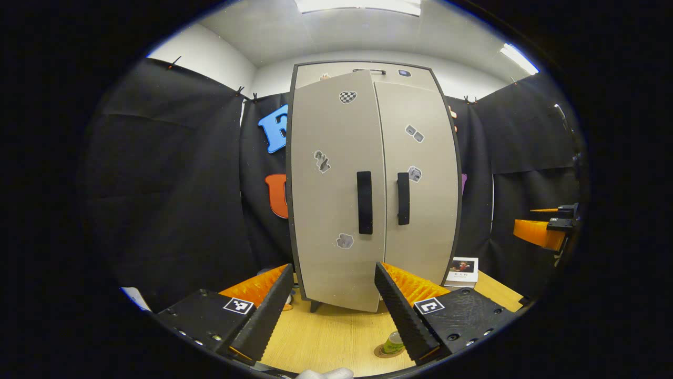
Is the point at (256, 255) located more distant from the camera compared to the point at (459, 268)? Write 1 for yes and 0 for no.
1

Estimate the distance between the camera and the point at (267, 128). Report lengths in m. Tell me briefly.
Close to 0.981 m.

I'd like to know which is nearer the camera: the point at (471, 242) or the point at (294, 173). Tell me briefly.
Should be the point at (294, 173).

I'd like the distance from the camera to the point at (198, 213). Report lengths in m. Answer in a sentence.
Its depth is about 0.627 m.

